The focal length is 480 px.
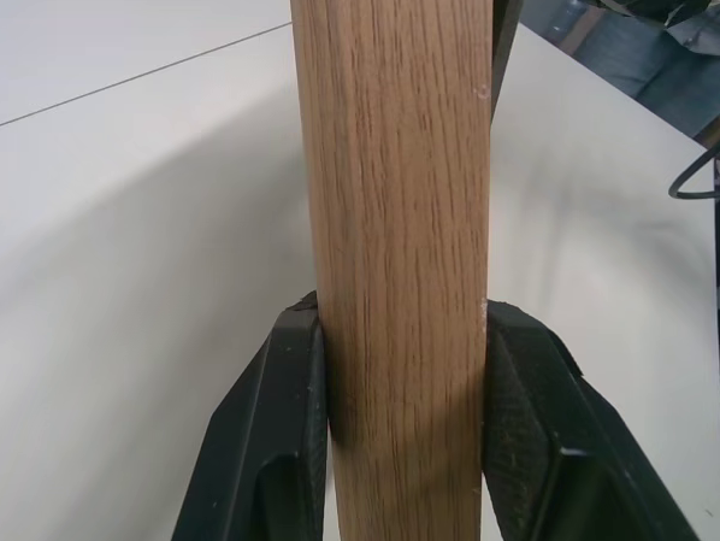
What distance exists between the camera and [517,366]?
70 millimetres

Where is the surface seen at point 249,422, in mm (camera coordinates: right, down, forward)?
(-15, 20, 64)

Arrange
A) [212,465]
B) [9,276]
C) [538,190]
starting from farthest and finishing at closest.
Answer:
[538,190], [9,276], [212,465]

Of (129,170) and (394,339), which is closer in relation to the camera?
(394,339)

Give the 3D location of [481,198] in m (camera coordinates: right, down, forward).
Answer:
(0.019, -0.012, 0.077)

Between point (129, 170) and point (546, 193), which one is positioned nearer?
point (129, 170)

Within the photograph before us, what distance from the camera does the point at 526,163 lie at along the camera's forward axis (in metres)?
0.369

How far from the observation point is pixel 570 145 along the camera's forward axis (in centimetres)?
42.1

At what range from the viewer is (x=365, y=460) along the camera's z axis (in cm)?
8.1

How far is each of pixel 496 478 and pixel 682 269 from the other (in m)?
0.367

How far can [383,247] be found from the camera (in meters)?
0.075

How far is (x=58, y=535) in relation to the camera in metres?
0.139

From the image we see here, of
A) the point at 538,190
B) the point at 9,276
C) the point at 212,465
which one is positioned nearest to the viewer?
the point at 212,465

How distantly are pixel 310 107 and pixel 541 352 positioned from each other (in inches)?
2.12

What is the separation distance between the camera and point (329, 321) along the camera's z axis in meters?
0.081

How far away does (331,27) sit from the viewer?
7.3 centimetres

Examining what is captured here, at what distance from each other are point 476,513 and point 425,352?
0.034 metres

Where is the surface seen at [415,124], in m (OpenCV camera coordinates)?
(0.009, -0.023, 0.074)

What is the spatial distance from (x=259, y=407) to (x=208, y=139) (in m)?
0.241

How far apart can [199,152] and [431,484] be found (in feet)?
0.766

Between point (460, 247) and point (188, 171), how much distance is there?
0.213 metres

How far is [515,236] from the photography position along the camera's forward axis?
1.018ft

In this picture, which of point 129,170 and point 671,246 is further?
point 671,246
